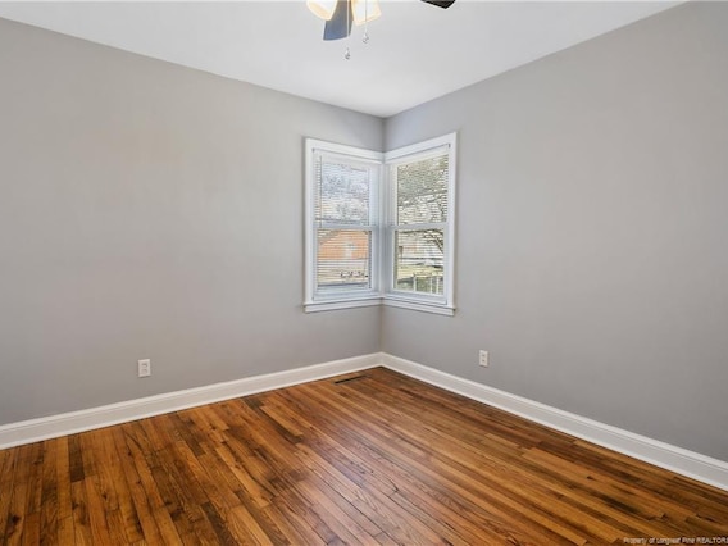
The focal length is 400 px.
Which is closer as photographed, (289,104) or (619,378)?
(619,378)

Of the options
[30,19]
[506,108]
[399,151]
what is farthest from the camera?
[399,151]

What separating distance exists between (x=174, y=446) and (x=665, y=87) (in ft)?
11.8

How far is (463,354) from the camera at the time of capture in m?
3.45

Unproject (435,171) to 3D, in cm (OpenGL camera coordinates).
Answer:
(66, 95, -372)

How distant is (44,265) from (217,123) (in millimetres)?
1576

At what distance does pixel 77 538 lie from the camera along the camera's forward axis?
1.66m

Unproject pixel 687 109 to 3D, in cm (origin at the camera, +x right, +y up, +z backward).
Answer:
(177, 89, -224)

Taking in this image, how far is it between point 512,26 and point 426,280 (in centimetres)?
211

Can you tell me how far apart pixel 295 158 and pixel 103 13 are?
1639 millimetres

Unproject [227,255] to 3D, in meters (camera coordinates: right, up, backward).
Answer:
(-1.12, 0.14, -3.22)

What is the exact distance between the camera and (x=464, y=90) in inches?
133

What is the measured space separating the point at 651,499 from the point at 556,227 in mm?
1647

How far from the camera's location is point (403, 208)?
406 cm

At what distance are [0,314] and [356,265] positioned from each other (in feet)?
9.18

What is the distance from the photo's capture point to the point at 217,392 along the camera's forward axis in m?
3.20

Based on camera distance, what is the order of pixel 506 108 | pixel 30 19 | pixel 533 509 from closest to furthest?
pixel 533 509, pixel 30 19, pixel 506 108

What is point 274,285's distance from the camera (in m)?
3.51

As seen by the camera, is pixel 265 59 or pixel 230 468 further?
pixel 265 59

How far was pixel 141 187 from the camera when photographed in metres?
2.81

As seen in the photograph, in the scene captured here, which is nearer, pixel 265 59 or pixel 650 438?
pixel 650 438

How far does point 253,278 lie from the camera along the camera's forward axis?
133 inches

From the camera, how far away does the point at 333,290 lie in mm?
3959
